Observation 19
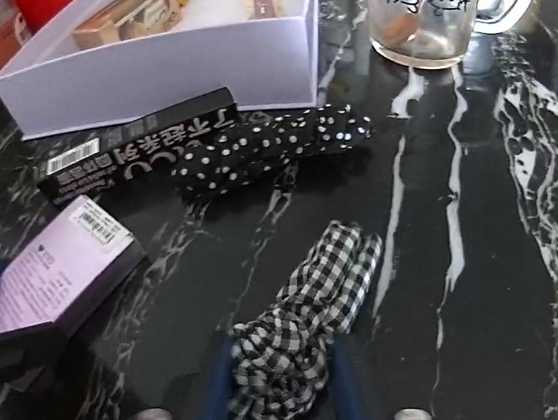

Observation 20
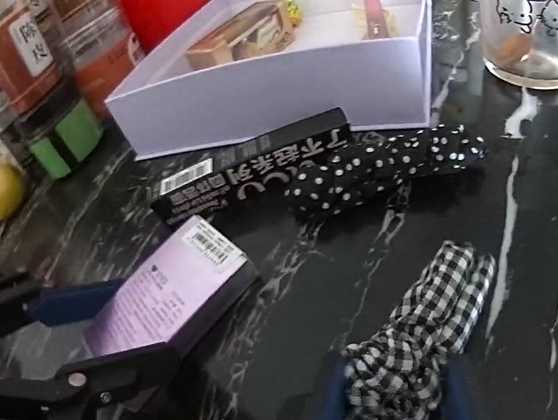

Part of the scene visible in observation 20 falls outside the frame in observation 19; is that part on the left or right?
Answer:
left
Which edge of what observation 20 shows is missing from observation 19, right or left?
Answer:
left
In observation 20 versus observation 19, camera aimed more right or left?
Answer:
left
